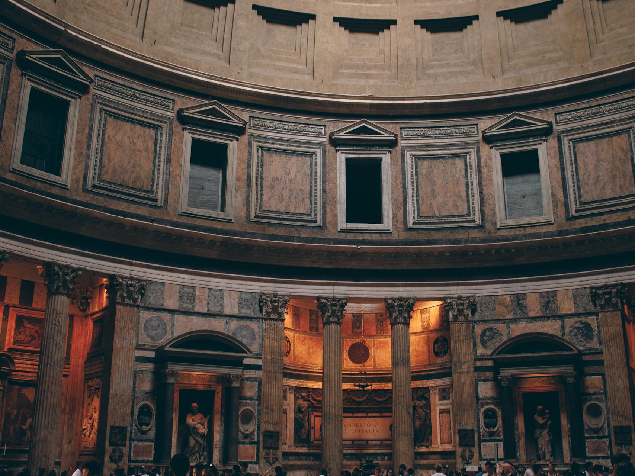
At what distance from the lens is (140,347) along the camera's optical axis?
22807 millimetres

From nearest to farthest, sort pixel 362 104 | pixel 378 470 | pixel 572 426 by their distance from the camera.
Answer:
pixel 378 470
pixel 572 426
pixel 362 104

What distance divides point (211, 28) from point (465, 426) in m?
16.7

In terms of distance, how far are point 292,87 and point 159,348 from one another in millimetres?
10637

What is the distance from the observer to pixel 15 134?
21546 millimetres

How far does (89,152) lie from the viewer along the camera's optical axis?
76.0ft

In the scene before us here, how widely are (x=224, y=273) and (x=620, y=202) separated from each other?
1332 centimetres

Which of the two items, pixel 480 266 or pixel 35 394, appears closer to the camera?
pixel 35 394

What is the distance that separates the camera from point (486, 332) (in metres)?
24.8

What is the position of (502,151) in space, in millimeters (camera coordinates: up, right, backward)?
(3111, 6637, -26212)

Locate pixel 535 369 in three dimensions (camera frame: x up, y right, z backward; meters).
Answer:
(-4.24, 7.02, -23.41)

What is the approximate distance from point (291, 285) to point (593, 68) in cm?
1300

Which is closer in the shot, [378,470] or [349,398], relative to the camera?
[378,470]

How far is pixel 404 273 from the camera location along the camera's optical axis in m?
25.7

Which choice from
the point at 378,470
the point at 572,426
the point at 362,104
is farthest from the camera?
the point at 362,104

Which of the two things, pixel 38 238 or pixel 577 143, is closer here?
pixel 38 238

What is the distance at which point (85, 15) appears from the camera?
24.0m

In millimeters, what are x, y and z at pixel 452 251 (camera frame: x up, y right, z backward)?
(-467, 4663, -25118)

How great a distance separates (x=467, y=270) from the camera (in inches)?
1002

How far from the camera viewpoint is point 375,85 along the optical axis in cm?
2766

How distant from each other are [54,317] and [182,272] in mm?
4290

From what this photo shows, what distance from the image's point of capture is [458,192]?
1031 inches

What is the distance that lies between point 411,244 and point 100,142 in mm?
11008
